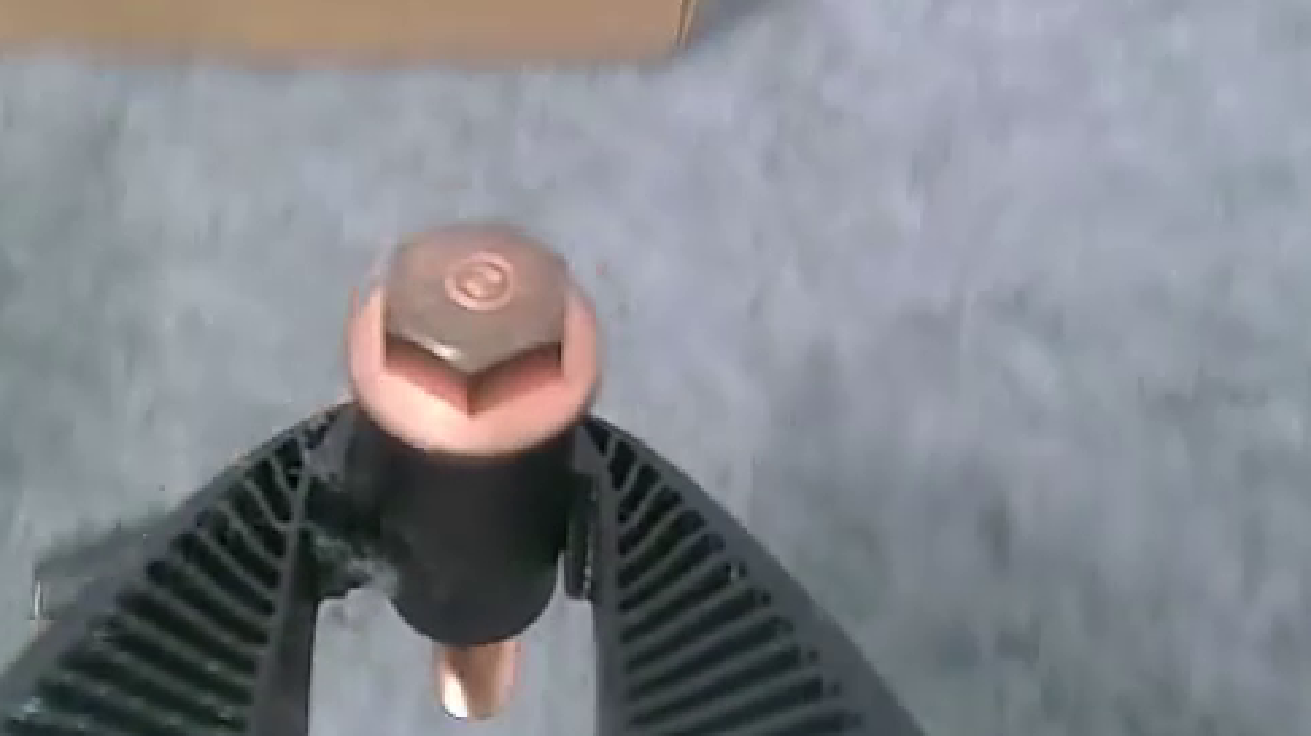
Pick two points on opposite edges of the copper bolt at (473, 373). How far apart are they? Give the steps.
Physical size ≈ 1.9 cm
Endpoints: (473, 225), (473, 454)
Size in pixels = 454 - 225 = 229 px
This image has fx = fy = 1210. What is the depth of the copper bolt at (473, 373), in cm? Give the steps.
Distance = focal length × physical size / size in pixels = 1210 × 1.9 / 229 = 10.0 cm
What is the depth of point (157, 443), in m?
0.262
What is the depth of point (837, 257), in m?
0.286
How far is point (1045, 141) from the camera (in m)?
0.302
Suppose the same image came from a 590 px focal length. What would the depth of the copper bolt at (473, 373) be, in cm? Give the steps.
Distance = focal length × physical size / size in pixels = 590 × 1.9 / 229 = 4.9 cm
